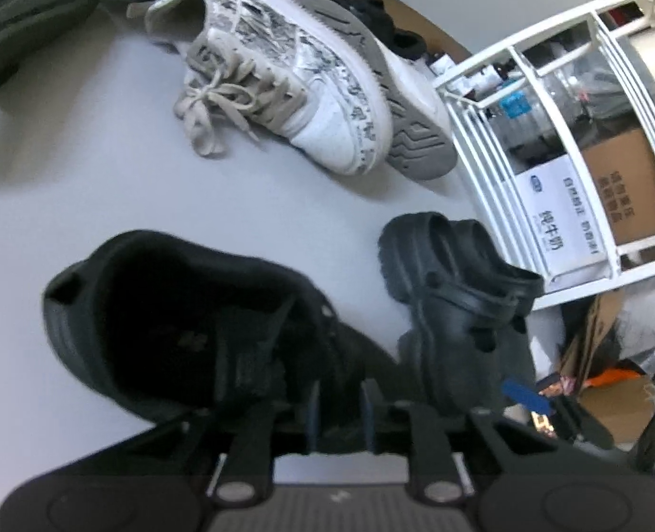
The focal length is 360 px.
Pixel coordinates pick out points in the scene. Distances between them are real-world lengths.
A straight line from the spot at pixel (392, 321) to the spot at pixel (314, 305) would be 0.215 meters long.
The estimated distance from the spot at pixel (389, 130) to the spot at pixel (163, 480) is 0.330 meters.
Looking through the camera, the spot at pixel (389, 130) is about 0.321 meters away.
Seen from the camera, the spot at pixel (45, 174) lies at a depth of 0.200 meters.
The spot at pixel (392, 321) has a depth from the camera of 0.373 meters.
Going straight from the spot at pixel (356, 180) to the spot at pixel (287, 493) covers 0.384 meters.
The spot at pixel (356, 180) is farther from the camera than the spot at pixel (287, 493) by 0.353 meters.
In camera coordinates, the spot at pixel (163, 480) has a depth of 0.057 meters.
